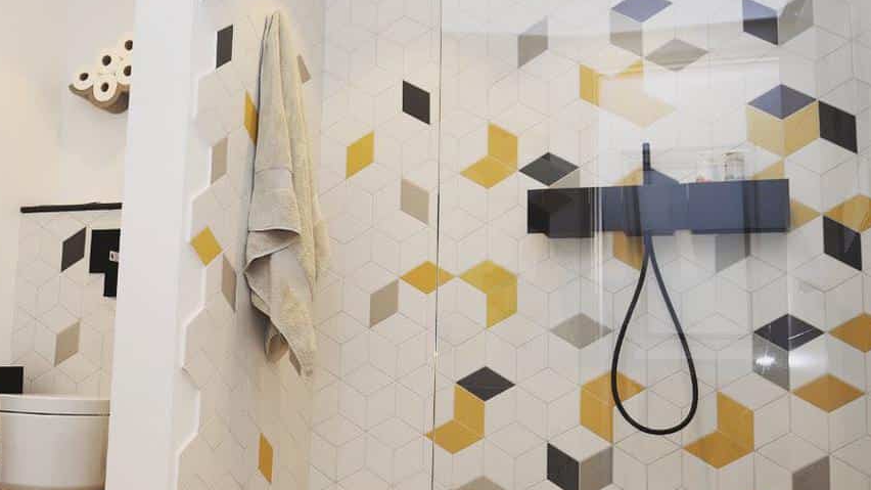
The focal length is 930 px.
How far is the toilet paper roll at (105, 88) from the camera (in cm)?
376.6
